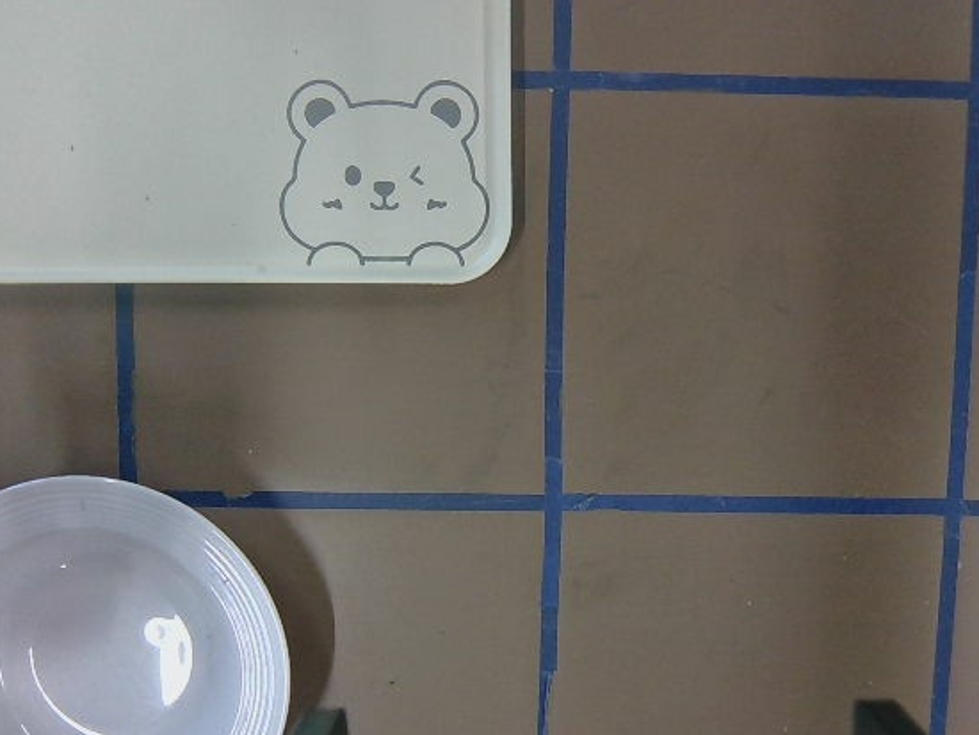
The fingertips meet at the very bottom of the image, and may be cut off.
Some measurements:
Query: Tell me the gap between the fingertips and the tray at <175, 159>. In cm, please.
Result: Looks like 41.9 cm.
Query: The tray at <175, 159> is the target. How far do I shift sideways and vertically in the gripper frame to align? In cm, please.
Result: You'd move 21.2 cm to the left and 17.1 cm up.
